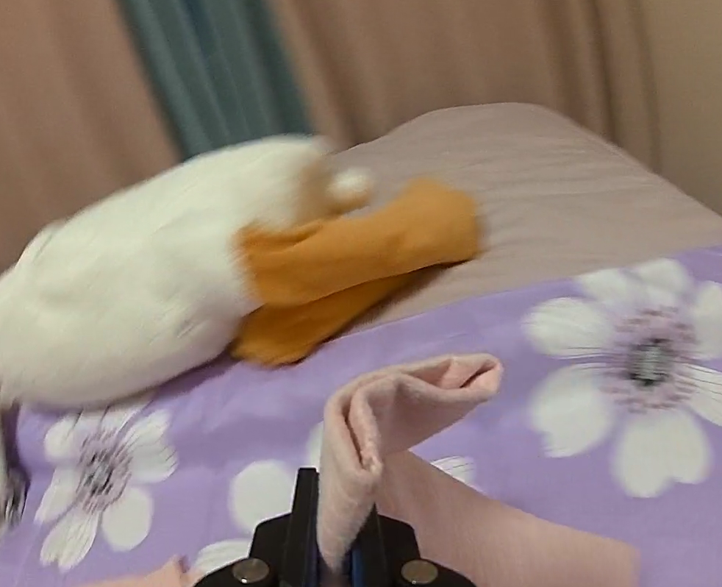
Tell me how far into the scene the point at column 331, row 340 sits, measured from the camera. Use centimeters.
Approximately 44 centimeters.
Depth of the point at column 678, row 263 from the viewer (centimeters)?
Approximately 38 centimeters.
Depth estimate for the point at column 531, row 141, please. Use centimeters.
Approximately 78 centimeters.
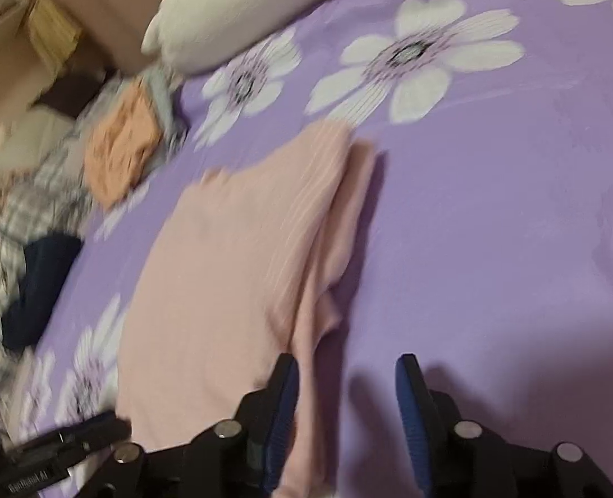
Tell me how far into the scene the point at column 537, row 90 sits, measured from the camera. Use centimeters.
Approximately 19 centimeters.
Depth of the point at column 213, row 446 from the viewer (centimeters)?
Approximately 7 centimeters.
Depth estimate for the point at column 151, row 236, please. Use centimeters.
Approximately 43 centimeters.
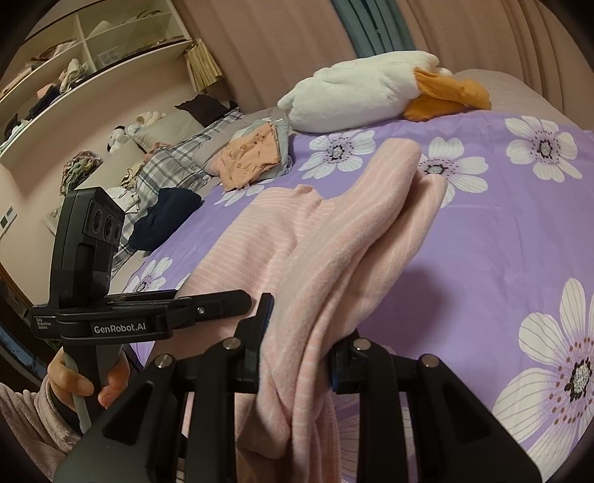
Tell me how far into the scene the point at column 401, row 91 sits, measured from the camera. Use centimeters.
Approximately 44 centimeters.
Depth of the point at column 366, row 110 from the viewer (centimeters)?
Approximately 52 centimeters.
Depth estimate for the point at column 367, row 254, please. Use centimeters.
Approximately 9 centimeters.
